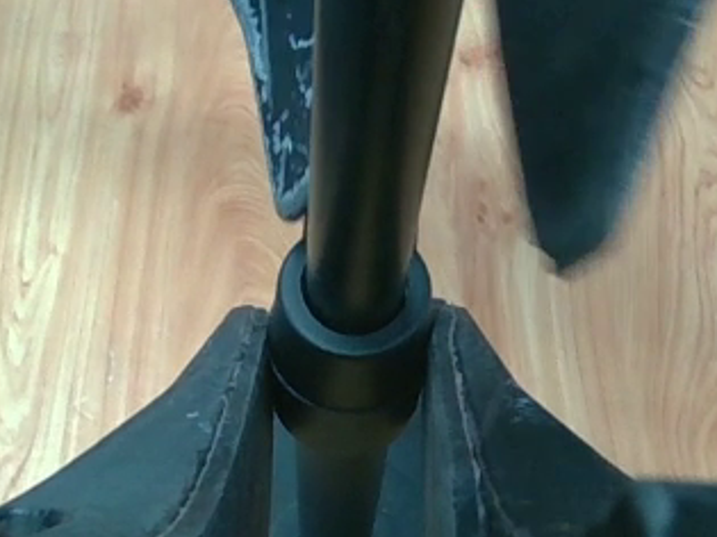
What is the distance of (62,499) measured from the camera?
79 millimetres

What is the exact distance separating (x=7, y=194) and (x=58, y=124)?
1.62 inches

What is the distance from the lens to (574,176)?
0.456 feet

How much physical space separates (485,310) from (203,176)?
0.438 ft

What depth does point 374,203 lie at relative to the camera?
9.4 centimetres

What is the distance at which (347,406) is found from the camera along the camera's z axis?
10.4cm

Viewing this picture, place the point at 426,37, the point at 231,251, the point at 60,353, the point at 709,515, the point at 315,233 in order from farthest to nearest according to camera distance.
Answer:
the point at 231,251 > the point at 60,353 > the point at 315,233 > the point at 426,37 > the point at 709,515

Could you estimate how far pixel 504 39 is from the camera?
0.513ft

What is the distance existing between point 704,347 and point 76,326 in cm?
24.8

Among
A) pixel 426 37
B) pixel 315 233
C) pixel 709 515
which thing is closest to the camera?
pixel 709 515

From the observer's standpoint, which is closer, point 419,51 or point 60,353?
point 419,51

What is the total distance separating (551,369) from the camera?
38.1cm

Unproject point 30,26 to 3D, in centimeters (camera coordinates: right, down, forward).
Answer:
(-15.7, -11.6, 46.0)

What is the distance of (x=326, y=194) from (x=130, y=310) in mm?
306

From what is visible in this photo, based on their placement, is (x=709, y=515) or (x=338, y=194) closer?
(x=709, y=515)

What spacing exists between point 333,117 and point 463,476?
1.33 inches

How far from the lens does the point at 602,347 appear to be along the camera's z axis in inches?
15.24

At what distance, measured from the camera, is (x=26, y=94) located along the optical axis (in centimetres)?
44.0

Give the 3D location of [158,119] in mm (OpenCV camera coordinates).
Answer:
(-90, -67, 436)

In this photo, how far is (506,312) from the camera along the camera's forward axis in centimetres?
39.3

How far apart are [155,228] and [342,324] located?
0.306 meters

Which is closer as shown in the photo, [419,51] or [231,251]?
[419,51]

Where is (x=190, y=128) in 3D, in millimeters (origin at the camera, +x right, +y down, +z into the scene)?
(-75, -63, 433)
